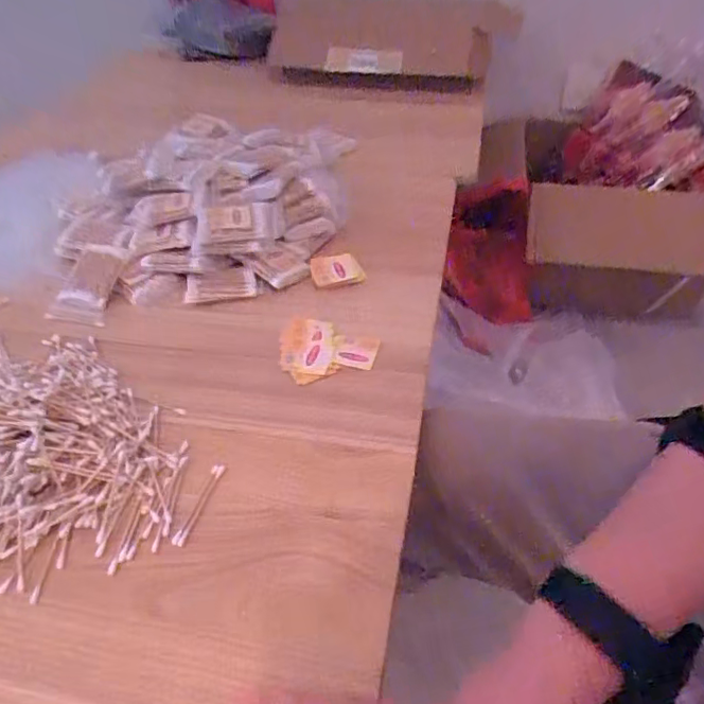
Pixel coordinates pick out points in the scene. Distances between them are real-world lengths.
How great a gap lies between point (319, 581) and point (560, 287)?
974mm

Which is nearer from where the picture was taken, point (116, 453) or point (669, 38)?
point (116, 453)

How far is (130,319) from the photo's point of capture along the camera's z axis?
62.9 cm

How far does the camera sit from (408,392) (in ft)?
1.749

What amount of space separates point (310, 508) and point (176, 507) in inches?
3.98

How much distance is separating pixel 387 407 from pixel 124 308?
1.016 ft

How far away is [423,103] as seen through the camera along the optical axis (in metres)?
1.073

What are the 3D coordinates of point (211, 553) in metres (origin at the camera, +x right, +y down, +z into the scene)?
(-0.100, 0.144, 0.428)

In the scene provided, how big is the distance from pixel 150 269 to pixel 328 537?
366 mm

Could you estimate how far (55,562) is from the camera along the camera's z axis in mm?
423

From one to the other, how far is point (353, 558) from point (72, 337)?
0.374m

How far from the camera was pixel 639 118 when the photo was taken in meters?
1.232

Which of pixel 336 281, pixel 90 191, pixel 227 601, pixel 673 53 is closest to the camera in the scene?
pixel 227 601

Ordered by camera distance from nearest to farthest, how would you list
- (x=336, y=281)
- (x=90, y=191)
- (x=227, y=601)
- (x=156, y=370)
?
(x=227, y=601)
(x=156, y=370)
(x=336, y=281)
(x=90, y=191)

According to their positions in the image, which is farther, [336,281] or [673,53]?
[673,53]

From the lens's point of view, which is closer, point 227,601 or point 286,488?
point 227,601

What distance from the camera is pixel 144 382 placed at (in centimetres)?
55.8

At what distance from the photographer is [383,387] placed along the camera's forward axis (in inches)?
21.33

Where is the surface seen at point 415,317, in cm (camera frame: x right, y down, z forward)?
(6.5, -3.5, 61.6)

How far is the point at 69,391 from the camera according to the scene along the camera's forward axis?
0.512 metres

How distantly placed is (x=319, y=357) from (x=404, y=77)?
64.1 centimetres

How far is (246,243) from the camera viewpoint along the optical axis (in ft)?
2.093

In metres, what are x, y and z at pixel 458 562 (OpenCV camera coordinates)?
(0.085, 0.167, 0.478)
